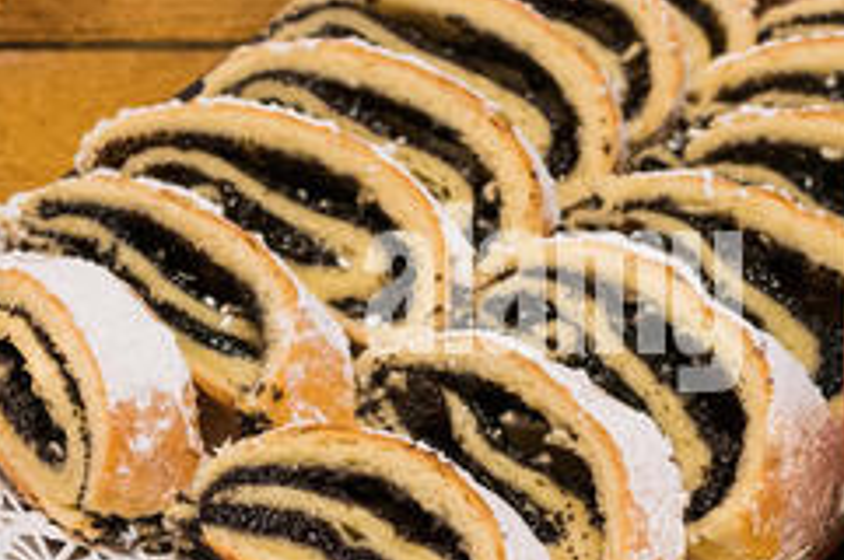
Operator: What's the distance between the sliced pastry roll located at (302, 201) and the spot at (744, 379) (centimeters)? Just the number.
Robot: 12.1
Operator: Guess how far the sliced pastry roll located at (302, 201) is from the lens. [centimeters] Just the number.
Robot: 63.4
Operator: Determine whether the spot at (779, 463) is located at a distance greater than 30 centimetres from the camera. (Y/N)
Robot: Y
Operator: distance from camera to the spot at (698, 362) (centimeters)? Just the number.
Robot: 58.5
